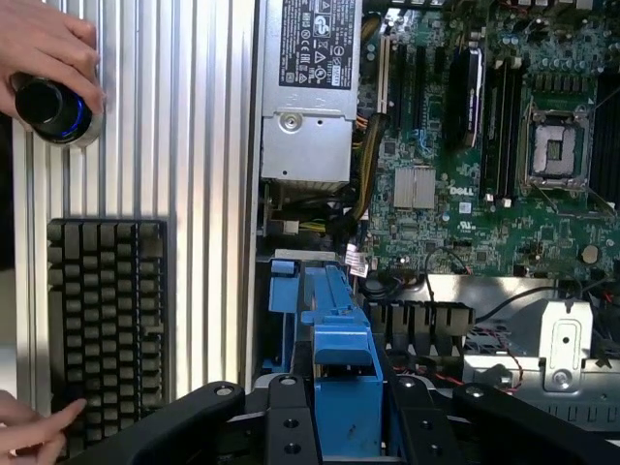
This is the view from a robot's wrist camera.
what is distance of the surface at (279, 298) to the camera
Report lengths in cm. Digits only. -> 28.5
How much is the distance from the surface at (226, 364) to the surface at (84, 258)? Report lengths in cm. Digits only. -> 19.7
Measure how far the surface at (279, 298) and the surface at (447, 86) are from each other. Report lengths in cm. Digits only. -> 30.2
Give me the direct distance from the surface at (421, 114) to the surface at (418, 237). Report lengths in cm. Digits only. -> 13.5
